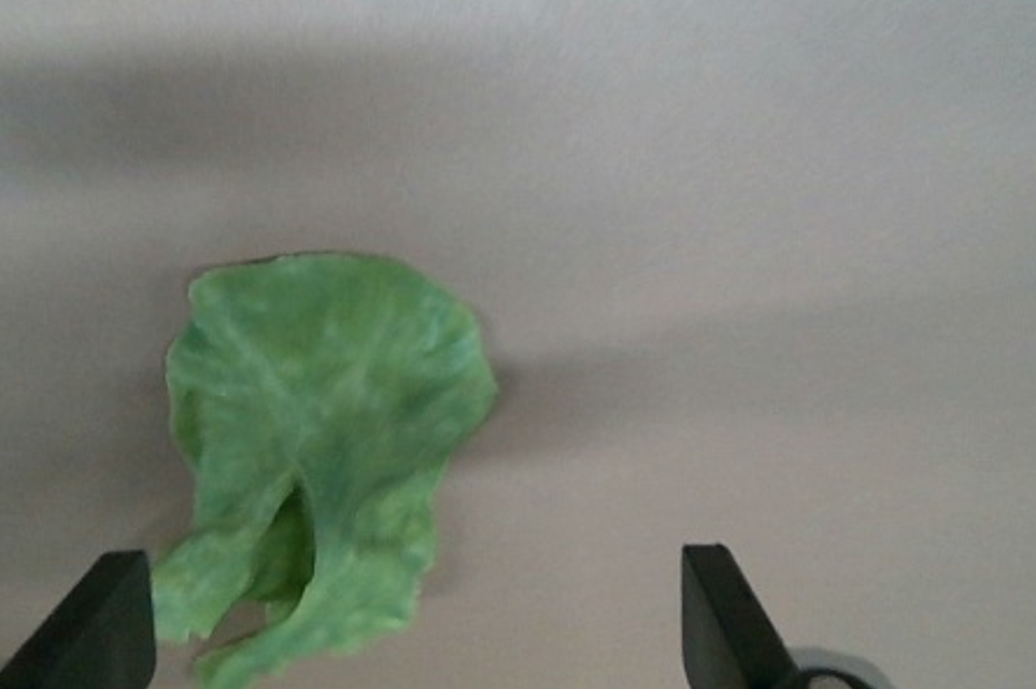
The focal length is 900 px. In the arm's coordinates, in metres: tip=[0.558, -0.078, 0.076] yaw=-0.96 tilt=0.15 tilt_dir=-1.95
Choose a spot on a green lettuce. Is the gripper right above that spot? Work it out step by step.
Green lettuce: pixel (329, 378)
Going straight down, the gripper lands at: (409, 384)
Error right in the image ~ -0.021 m
Error up in the image ~ 0.005 m
Image right, in the arm's axes = (cos(yaw), sin(yaw)) = (cos(-0.96), sin(-0.96)) = (0.574, -0.819)
Image up, in the arm's axes = (-sin(yaw), cos(yaw)) = (0.819, 0.574)
Move = error right * image right + error up * image up = -0.021 * (0.574, -0.819) + 0.005 * (0.819, 0.574) = (-0.008, 0.020) m
Goal = tip + move = (0.558, -0.078) + (-0.008, 0.020) = (0.550, -0.058) m
Length of the move = sqrt((-0.008)**2 + 0.020**2) = 0.022 m
Lined up (within 0.02 m)? 0.022 >= 0.02, so no
